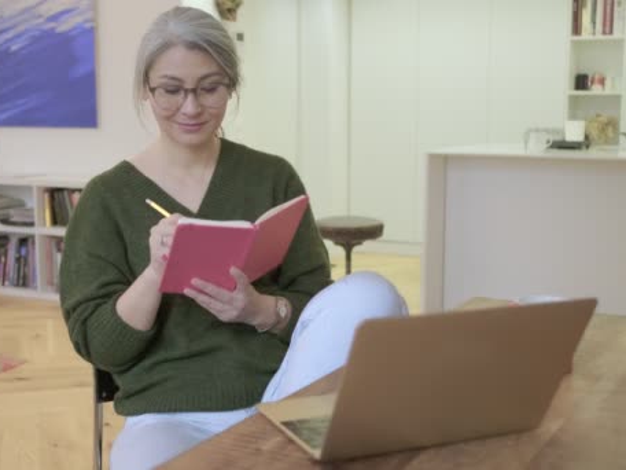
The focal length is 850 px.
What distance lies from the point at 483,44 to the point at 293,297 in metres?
4.51

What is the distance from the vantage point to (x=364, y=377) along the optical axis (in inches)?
28.9

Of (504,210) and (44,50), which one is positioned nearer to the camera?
(504,210)

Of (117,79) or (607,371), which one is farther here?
(117,79)

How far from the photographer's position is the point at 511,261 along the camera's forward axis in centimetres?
370

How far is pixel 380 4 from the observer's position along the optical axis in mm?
5860

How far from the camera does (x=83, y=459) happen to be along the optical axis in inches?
94.9

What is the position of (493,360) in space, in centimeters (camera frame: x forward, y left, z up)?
(80, -17, -12)

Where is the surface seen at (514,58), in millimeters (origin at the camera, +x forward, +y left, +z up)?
(5607, -1311, 1151)

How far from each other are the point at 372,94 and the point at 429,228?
2480 mm

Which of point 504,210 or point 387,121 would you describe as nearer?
point 504,210

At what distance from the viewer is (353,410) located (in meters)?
0.76

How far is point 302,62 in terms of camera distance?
5.52 metres

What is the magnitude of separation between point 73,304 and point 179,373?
0.21 meters

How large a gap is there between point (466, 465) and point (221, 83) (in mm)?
874

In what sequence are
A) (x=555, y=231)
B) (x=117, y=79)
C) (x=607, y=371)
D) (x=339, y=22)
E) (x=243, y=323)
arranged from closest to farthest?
(x=607, y=371) → (x=243, y=323) → (x=555, y=231) → (x=117, y=79) → (x=339, y=22)

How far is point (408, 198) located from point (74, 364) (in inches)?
126

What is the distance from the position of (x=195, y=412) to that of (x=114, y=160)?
11.5ft

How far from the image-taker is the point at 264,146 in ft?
16.7

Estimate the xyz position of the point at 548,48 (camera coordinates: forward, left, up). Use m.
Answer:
(5.50, -1.50, 1.19)

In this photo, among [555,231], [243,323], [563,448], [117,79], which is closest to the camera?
[563,448]

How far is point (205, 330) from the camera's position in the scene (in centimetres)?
142

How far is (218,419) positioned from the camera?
4.35 feet
